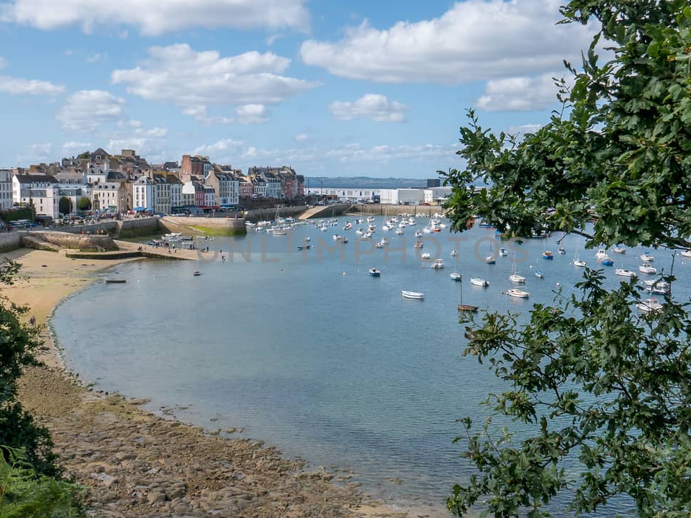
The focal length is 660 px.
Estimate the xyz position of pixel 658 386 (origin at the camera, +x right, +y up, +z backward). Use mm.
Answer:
(2728, -1111, -5701)

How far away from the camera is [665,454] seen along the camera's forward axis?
4915mm

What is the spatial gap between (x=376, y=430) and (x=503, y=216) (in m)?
19.4

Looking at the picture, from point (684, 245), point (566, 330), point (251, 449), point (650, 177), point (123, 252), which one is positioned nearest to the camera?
point (650, 177)

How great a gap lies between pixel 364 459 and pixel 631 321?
1680cm

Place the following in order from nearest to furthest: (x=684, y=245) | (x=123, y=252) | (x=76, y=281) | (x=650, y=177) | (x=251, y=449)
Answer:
(x=650, y=177), (x=684, y=245), (x=251, y=449), (x=76, y=281), (x=123, y=252)

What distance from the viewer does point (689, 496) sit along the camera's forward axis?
15.6 feet

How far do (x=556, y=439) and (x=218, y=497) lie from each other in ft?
47.0

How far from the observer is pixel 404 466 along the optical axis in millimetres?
20942

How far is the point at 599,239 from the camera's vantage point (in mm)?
4897

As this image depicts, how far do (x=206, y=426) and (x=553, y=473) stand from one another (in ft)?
66.4

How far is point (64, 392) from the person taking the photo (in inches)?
1079

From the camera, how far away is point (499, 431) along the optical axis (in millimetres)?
21305

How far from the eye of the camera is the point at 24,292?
168 ft

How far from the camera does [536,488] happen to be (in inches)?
225

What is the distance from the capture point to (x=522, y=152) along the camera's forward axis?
5.56m

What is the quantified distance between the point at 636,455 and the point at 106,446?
19.5 meters

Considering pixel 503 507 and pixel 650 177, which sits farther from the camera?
pixel 503 507

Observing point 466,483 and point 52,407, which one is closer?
point 466,483

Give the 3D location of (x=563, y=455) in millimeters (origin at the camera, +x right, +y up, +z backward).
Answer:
(2015, -1802, -6056)

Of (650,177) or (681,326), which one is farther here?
(681,326)

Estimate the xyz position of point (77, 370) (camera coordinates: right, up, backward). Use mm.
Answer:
(-12584, -5216, -31404)

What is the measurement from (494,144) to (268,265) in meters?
68.9
